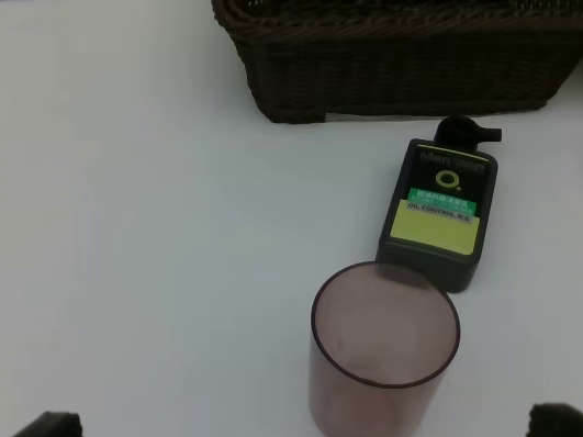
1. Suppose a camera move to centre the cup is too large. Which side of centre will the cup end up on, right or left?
Left
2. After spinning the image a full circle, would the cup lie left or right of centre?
Right
